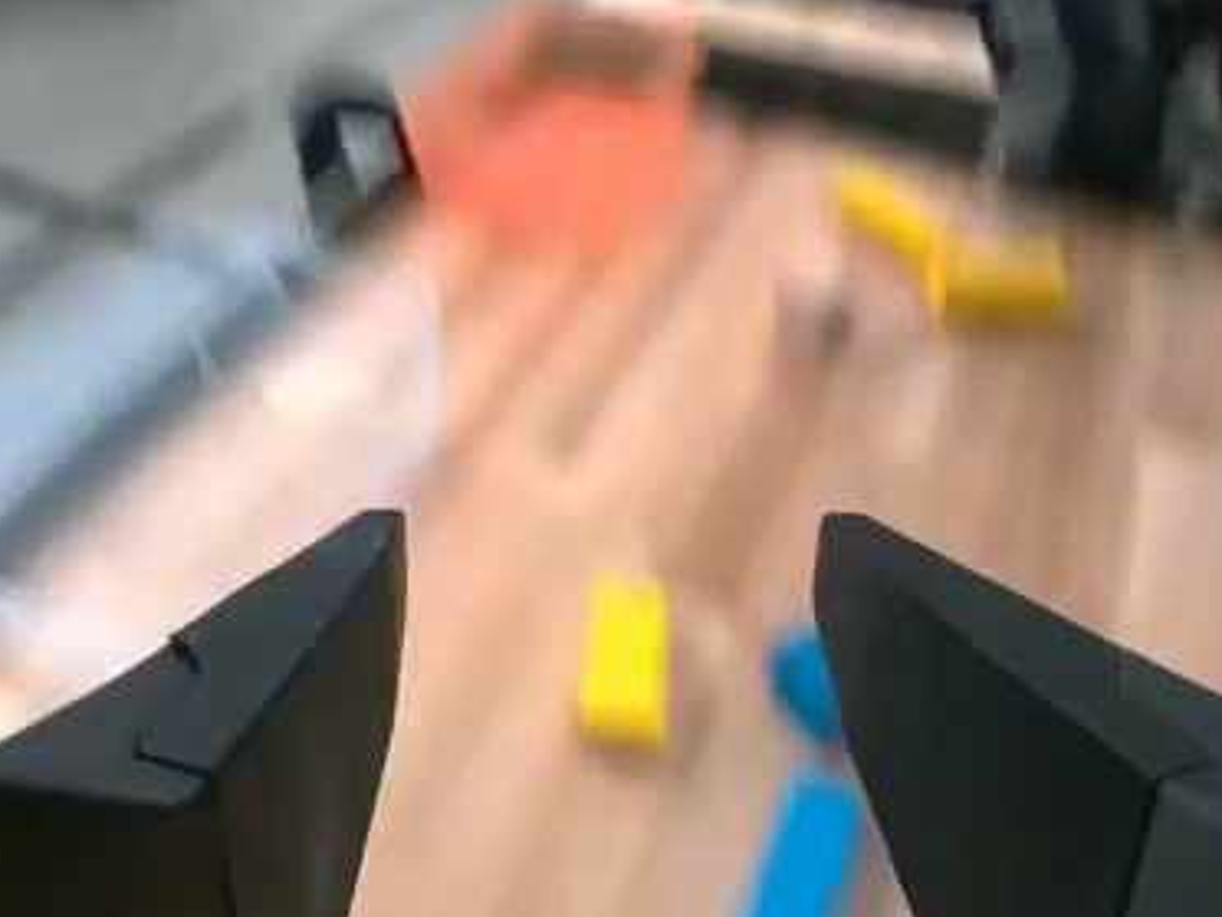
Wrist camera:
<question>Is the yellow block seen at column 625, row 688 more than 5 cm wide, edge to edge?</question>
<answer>Nope</answer>
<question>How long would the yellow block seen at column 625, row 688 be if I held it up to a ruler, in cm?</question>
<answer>6.4 cm</answer>
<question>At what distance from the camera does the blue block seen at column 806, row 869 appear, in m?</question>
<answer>0.324 m</answer>
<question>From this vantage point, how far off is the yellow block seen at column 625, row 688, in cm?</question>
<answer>37.2 cm</answer>
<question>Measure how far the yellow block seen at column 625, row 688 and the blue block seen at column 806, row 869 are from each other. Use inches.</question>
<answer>3.2 in</answer>
